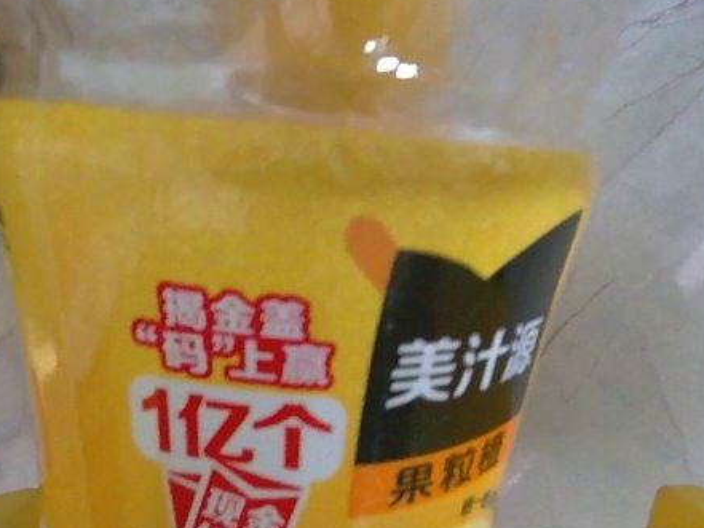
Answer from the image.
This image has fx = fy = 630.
In this picture, how far from the camera is point (x=585, y=47) (centimeters)? Format: JSON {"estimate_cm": 9.4}
How far does point (x=612, y=107) lie from the point of view of this shot (centimeters)? Format: JSON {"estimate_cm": 9.6}
In terms of depth, which comes first from the camera: point (x=158, y=88) or point (x=431, y=176)? Format: JSON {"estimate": "point (x=431, y=176)"}
What's the camera's distance to point (x=578, y=70) (centimeters)? Format: JSON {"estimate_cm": 9.5}
what is distance between point (x=382, y=56) and point (x=431, y=176)
Report lengths in centimeters. Format: JSON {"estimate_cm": 4.6}
